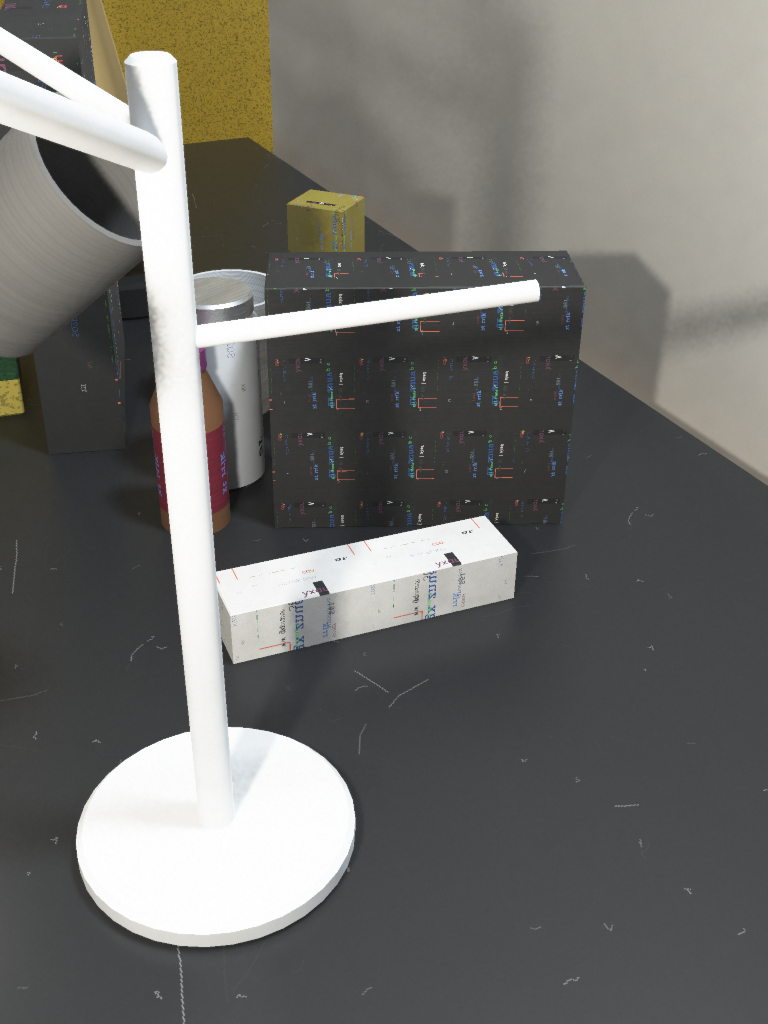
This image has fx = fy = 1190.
The real-world distance between the box at x=363, y=587 and the surface at x=247, y=686 is approximately 87 mm.
Looking through the camera, the box at x=363, y=587 is about 690 mm away.
The surface at x=35, y=21 is at a depth of 791 mm.
Looking through the camera, the surface at x=178, y=497 is about 463 mm away.
In this image, the depth of the surface at x=398, y=475 is roughly 789 mm.
From the lens, the surface at x=423, y=14 is about 1246 mm away.
For the surface at x=609, y=482 versus the surface at x=247, y=686, closer to the camera is the surface at x=247, y=686.
From the viewpoint of this photo, the surface at x=74, y=35 is 750 mm away.
